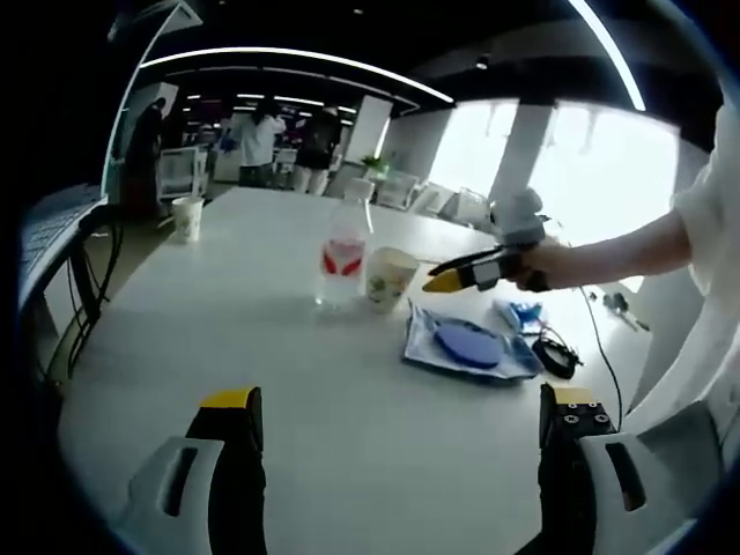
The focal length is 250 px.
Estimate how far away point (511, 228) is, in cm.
29.2
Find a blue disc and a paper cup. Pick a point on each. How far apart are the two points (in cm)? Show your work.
Blue disc: at (479, 349), depth ≈ 32.4 cm
Paper cup: at (391, 268), depth ≈ 32.5 cm
Difference across the image ≈ 16.7 cm
Depth difference = 32.5 - 32.4 = 0.1 cm
Distance = √(difference across the image² + depth difference²) = √(16.7² + 0.1²) = 16.7 cm
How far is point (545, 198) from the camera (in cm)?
232.8
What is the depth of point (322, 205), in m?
0.853
